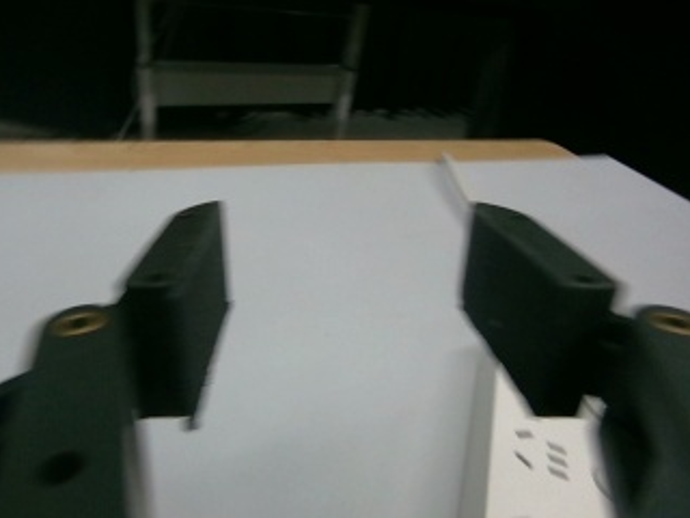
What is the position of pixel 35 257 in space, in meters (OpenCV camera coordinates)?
(-0.201, -0.001, 0.289)

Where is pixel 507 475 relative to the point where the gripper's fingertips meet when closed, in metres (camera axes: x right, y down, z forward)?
(0.065, 0.088, 0.086)

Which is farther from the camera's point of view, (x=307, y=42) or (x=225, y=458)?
(x=307, y=42)

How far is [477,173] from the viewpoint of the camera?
21.20 inches

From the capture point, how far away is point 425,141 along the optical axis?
2.003 feet

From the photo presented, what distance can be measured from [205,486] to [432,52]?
2692 mm

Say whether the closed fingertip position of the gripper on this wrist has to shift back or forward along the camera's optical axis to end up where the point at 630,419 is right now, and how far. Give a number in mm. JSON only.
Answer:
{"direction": "back", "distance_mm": 40}

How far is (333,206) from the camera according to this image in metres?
0.42

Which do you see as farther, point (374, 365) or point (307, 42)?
point (307, 42)

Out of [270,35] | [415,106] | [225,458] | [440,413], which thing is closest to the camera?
[225,458]

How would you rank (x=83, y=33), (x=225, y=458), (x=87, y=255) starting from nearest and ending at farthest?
(x=225, y=458) → (x=87, y=255) → (x=83, y=33)

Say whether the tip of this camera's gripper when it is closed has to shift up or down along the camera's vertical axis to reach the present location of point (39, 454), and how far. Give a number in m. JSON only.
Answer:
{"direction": "down", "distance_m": 0.020}

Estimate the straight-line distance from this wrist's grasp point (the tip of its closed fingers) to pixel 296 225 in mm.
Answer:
273

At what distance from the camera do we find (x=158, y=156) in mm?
445

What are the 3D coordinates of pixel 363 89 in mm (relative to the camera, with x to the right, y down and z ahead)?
(94, -901, 2503)

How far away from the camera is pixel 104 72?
5.466ft

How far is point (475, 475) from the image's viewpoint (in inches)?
8.30

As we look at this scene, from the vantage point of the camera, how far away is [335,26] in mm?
2111

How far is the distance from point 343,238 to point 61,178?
0.24 metres

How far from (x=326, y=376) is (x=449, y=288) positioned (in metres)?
0.13

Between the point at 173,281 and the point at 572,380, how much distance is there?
0.07 meters

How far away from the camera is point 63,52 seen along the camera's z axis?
1592 millimetres

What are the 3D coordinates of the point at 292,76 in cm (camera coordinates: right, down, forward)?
(-22.0, -75.2, 192.0)

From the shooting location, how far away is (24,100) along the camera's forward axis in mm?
1639

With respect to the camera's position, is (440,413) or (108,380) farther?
(440,413)

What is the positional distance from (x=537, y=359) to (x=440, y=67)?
9.156ft

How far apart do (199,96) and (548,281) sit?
195.4 cm
